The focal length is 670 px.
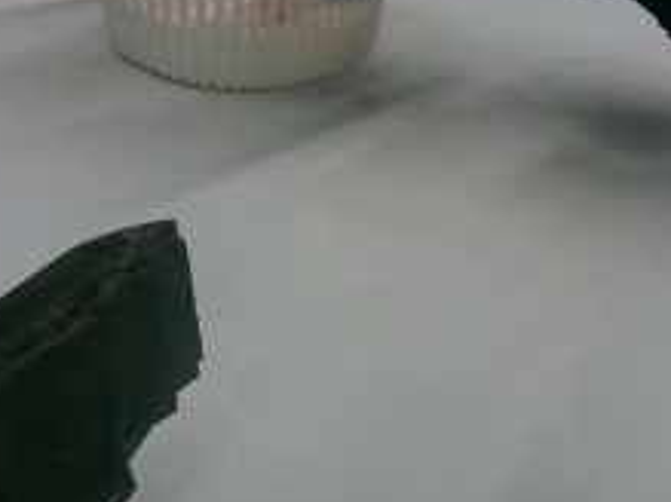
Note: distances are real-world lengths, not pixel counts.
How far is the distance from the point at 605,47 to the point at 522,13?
7.0cm

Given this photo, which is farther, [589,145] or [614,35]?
[614,35]

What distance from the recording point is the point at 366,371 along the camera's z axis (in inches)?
8.25

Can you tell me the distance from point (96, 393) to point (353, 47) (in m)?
0.315

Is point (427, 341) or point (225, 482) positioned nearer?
point (225, 482)

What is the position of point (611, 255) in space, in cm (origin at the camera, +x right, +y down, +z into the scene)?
(11.6, 0.2, 26.6)

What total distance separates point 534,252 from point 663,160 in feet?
0.428

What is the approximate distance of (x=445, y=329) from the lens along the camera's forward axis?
227 mm

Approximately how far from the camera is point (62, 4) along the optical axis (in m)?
0.398

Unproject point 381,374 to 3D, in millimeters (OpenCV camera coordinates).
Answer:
(15, 38, 209)

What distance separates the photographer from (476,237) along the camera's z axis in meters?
0.268

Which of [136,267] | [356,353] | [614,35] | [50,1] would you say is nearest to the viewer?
[136,267]

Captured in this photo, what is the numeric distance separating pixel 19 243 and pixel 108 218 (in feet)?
0.094

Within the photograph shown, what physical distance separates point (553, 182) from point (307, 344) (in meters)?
0.157

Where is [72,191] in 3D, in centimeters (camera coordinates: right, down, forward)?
(-9.6, -2.3, 26.6)

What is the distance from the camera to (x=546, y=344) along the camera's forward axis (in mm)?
224

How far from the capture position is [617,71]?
0.424m

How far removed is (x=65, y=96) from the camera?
1.048ft

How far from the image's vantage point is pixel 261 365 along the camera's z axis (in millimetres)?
209

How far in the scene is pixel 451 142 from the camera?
0.326 metres

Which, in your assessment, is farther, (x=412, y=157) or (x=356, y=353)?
(x=412, y=157)

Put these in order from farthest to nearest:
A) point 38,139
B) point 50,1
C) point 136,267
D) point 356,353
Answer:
point 50,1
point 38,139
point 356,353
point 136,267

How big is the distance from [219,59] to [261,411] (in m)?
0.190
